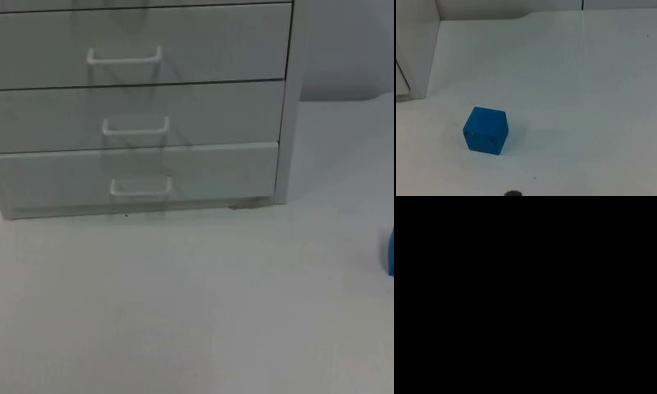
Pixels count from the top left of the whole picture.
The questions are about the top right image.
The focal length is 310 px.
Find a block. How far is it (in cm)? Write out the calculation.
Pixel: (486, 131)
Endpoints: (481, 151), (490, 108)
Size in the image = √((490 − 481)² + (151 − 108)²) = 44 px
True size ≈ 6.7 cm
Depth = focal length × true size / size in the image = 310 × 6.7 / 44 = 47.2 cm
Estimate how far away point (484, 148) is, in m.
0.47
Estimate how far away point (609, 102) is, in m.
0.53
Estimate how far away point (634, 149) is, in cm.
47.1
